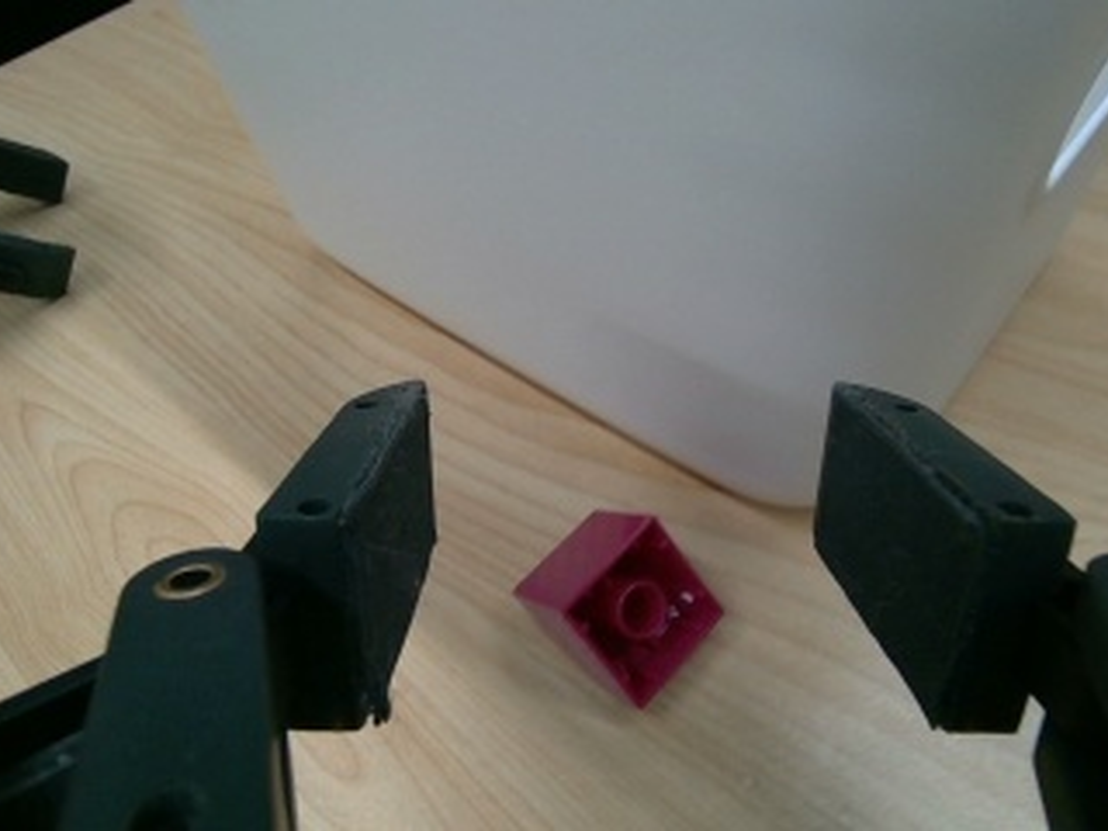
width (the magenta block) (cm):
4
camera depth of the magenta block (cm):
17
